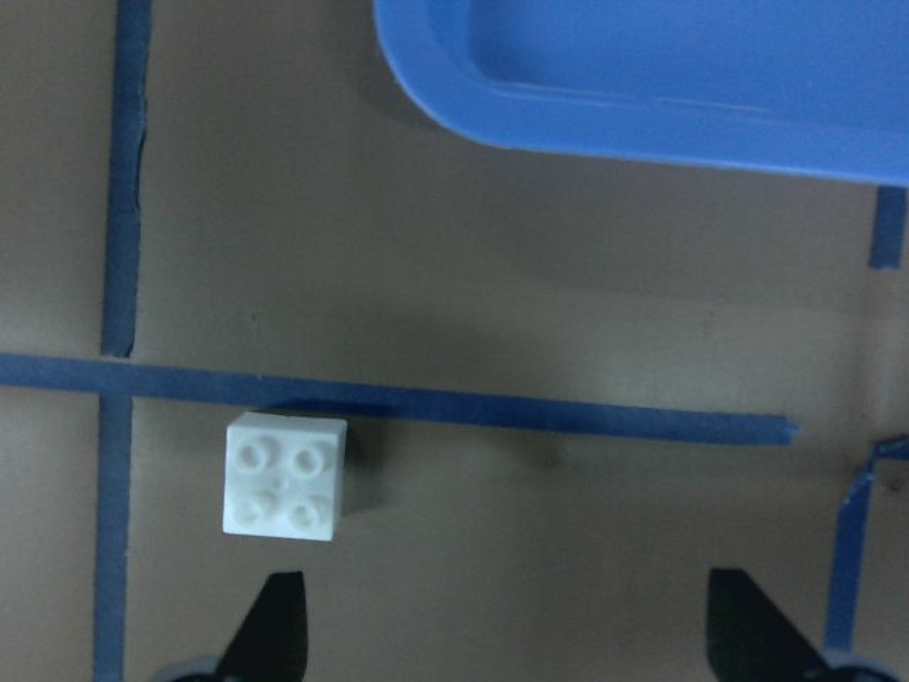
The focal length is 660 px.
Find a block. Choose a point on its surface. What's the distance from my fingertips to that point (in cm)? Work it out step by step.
Where the fingertips would meet: at (509, 579), depth: about 16.0 cm
Block: at (281, 461), depth: about 17.9 cm
Ahead = object depth - fingertip depth = 17.9 - 16.0 = 1.9 cm
Right of the fingertips: about -6.1 cm
Down from the fingertips: about -2.5 cm
Straight-line distance = sqrt(ahead^2 + right^2 + down^2) = sqrt(1.9^2 + (-6.1)^2 + (-2.5)^2) = 6.9 cm
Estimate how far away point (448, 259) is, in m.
0.192
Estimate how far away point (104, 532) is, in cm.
19.7
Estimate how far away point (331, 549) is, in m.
0.198
